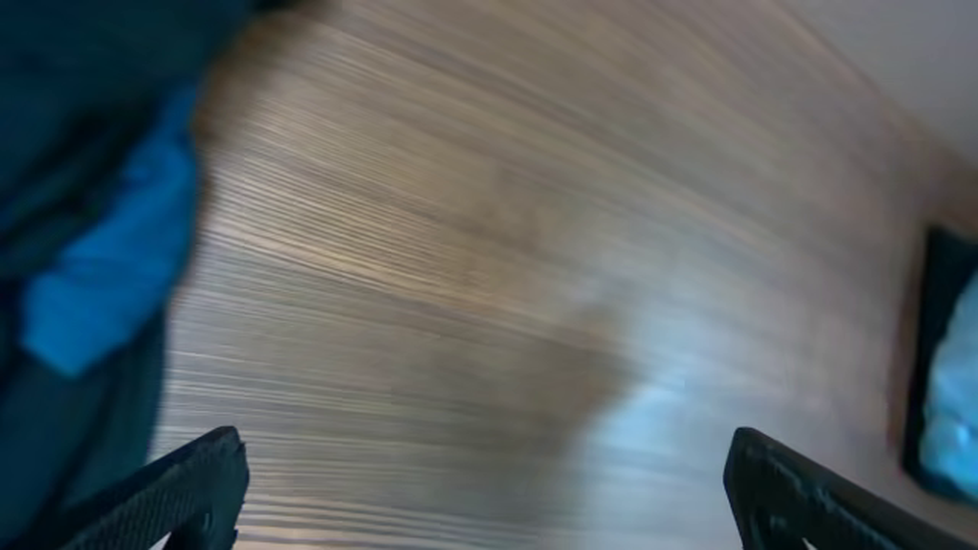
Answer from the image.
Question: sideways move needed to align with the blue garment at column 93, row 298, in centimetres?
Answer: Left 16.1 centimetres.

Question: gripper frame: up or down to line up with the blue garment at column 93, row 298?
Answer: Down.

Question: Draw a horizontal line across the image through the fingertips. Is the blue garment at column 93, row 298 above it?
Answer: Yes.

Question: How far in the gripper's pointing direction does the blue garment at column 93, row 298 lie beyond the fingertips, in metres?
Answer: 0.105 metres.

